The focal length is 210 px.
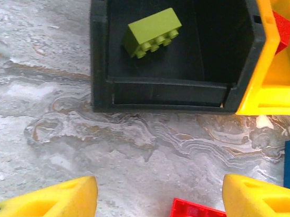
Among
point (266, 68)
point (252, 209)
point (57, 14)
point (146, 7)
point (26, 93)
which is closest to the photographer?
point (252, 209)

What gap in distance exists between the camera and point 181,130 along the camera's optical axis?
192 millimetres

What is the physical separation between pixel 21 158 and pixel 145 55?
13.8cm

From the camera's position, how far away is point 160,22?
0.599 feet

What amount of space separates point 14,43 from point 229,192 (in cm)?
20.5

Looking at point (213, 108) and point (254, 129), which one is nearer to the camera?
point (213, 108)

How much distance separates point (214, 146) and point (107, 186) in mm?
103

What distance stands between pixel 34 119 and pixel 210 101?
5.67 inches

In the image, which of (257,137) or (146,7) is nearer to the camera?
(257,137)

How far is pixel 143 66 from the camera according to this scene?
0.202 metres

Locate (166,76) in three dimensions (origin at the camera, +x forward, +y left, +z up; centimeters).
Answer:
(20.4, -2.2, 3.2)

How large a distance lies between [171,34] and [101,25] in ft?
0.288

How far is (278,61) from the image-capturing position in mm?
241

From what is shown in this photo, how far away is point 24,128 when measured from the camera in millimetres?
167

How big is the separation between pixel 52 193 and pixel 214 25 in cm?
19.3

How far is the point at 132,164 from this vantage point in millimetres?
174

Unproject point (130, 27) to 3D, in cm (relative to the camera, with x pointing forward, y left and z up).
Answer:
(17.3, 1.2, 6.8)

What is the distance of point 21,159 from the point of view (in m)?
0.159

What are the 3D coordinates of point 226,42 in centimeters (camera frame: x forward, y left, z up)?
(17.5, -7.1, 5.8)

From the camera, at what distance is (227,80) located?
171 mm

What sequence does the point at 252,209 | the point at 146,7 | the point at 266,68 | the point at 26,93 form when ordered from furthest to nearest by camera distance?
the point at 146,7
the point at 26,93
the point at 266,68
the point at 252,209

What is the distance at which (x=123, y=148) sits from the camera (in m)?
0.176

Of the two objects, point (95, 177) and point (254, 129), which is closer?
point (95, 177)
